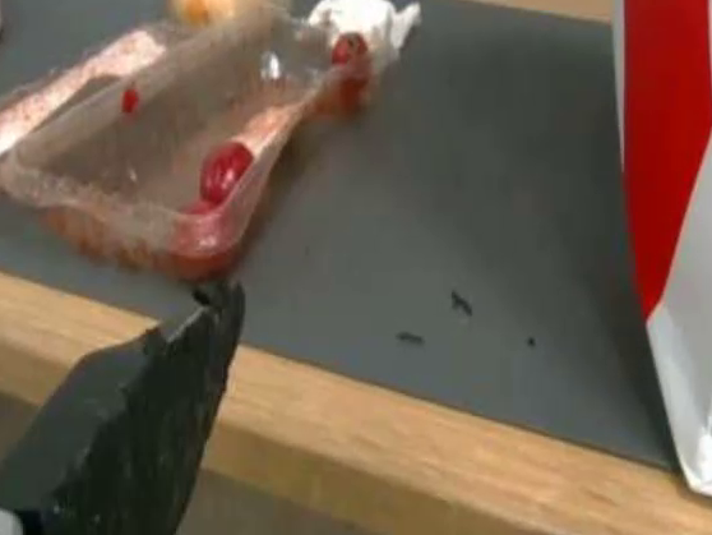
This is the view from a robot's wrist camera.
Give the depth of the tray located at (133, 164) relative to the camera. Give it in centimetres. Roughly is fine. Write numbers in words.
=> thirty-three centimetres
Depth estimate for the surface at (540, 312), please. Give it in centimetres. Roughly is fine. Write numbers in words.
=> twenty-six centimetres
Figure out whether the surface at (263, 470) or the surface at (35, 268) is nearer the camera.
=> the surface at (263, 470)
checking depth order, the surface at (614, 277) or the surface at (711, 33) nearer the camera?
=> the surface at (711, 33)
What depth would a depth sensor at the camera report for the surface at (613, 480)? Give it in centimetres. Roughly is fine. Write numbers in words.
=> twenty centimetres
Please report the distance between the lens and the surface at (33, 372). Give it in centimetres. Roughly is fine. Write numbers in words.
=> twenty-six centimetres
